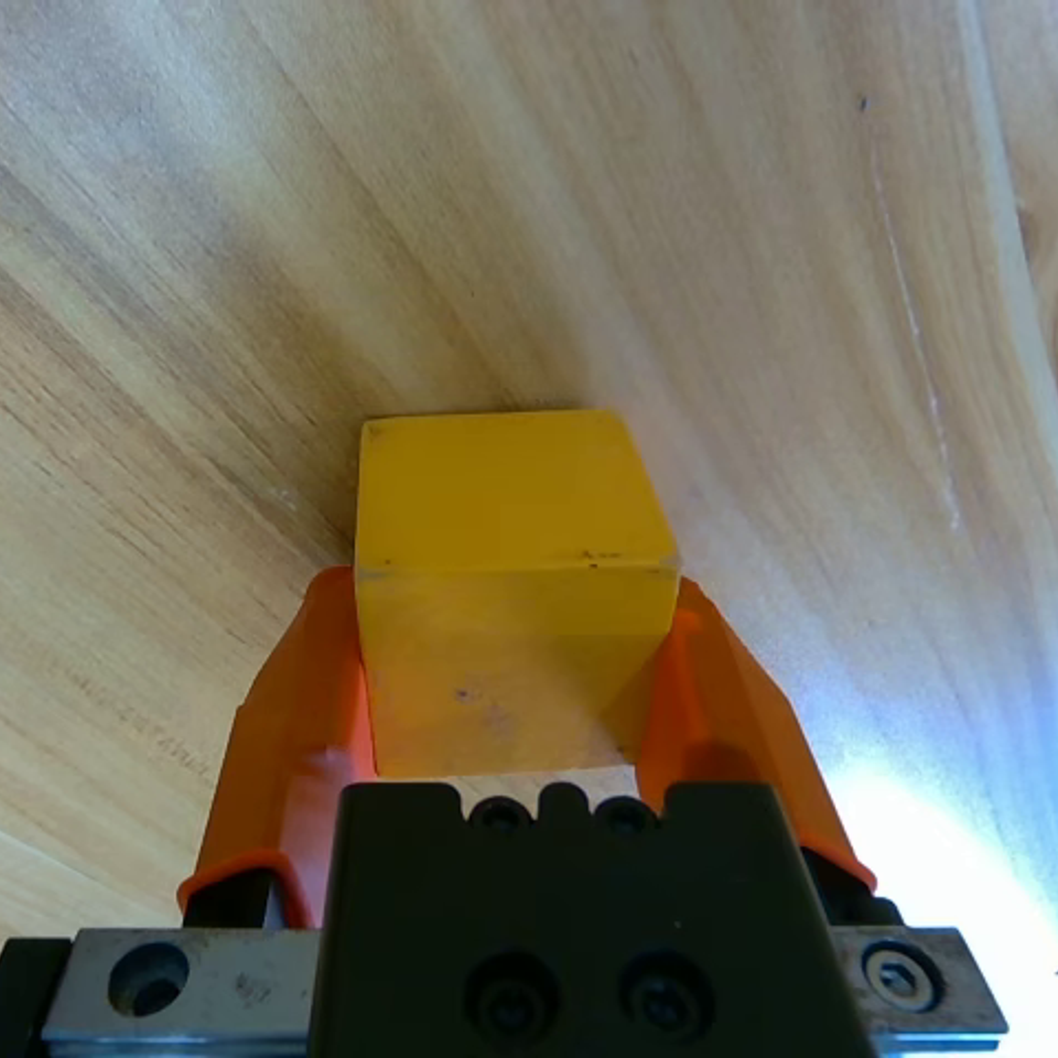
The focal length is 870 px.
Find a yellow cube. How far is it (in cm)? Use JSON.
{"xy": [519, 585], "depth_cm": 11.0}
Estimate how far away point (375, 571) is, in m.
0.109
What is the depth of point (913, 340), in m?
0.139
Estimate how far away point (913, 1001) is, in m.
0.074
